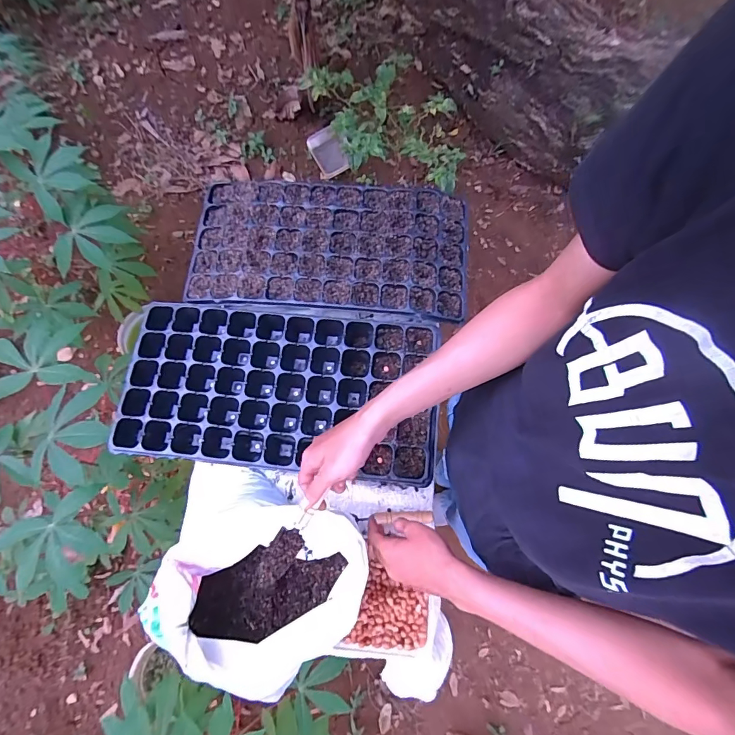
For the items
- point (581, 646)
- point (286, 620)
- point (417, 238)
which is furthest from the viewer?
point (417, 238)

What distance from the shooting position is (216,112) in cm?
180.8

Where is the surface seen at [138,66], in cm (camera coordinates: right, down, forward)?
(-101.6, -133.9, 185.6)

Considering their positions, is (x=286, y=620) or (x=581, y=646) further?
(x=286, y=620)

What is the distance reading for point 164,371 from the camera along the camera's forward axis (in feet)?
2.38

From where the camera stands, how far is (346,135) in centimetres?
112.8

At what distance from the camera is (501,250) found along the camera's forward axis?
1848 mm

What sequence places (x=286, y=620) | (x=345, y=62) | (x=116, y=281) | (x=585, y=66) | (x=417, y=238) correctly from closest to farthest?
(x=286, y=620), (x=417, y=238), (x=116, y=281), (x=585, y=66), (x=345, y=62)

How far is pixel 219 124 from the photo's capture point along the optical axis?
178.2 centimetres

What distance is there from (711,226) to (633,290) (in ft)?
0.22

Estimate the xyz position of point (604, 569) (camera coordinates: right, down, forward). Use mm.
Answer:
(166, 142, 293)

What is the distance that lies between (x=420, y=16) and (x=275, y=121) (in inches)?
31.61

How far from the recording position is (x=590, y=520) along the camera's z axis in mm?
325

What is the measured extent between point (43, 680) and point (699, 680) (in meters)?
1.56

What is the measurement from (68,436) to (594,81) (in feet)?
6.78

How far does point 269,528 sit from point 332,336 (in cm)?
35.3

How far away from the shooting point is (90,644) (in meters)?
1.21

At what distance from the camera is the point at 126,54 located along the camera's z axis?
185.6cm

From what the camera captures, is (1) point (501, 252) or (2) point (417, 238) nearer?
(2) point (417, 238)

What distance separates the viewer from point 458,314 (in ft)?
2.49

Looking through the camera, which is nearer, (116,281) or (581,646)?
(581,646)

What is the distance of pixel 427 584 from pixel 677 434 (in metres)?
0.31

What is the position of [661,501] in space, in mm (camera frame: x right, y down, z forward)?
(190, 86, 270)
